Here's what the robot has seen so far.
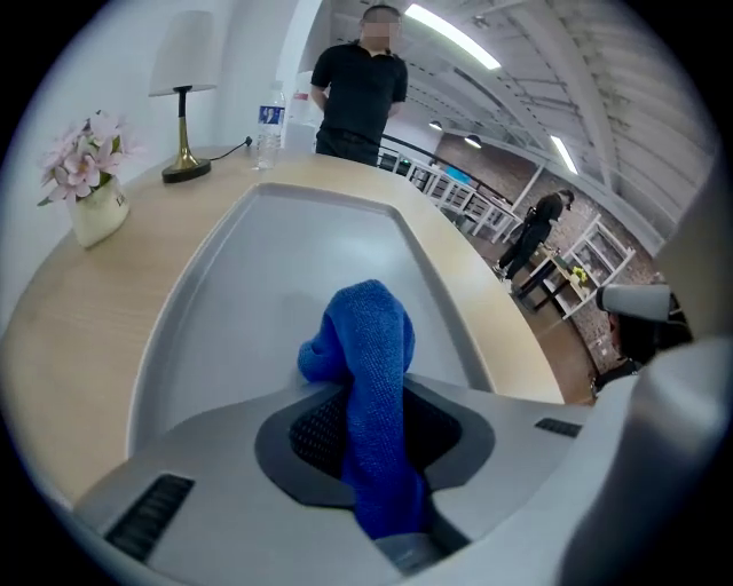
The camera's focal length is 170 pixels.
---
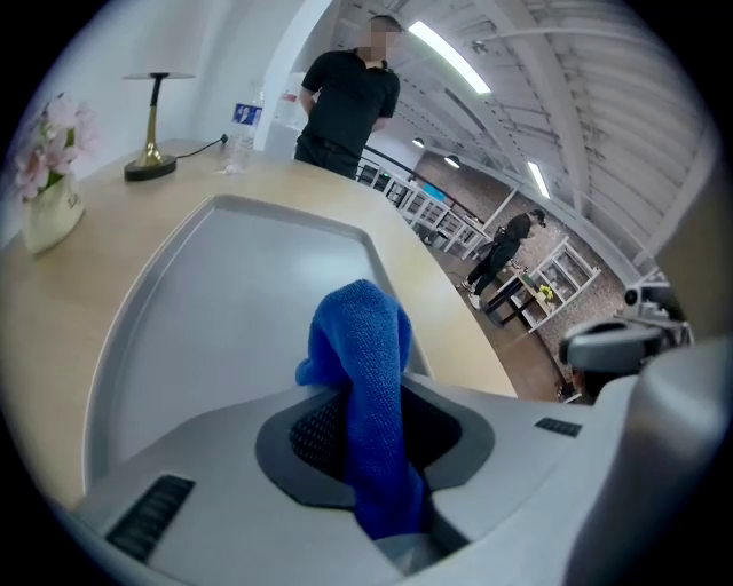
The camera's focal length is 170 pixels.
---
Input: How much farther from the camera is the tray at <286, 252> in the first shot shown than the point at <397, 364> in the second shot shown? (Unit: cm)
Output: 8.6cm
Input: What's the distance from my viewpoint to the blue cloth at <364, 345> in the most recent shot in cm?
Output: 8.9cm
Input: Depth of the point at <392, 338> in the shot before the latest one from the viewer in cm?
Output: 9.2cm
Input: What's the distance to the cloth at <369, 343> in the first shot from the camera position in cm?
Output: 8.9cm
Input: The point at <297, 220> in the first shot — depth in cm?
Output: 21.8cm
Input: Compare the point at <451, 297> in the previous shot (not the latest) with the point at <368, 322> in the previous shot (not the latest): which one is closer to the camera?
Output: the point at <368, 322> in the previous shot (not the latest)
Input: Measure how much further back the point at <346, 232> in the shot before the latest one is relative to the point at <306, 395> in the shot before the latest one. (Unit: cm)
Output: 15.9cm
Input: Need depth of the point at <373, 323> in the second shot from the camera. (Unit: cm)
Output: 9.5cm
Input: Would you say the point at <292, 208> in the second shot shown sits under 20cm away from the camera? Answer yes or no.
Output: no
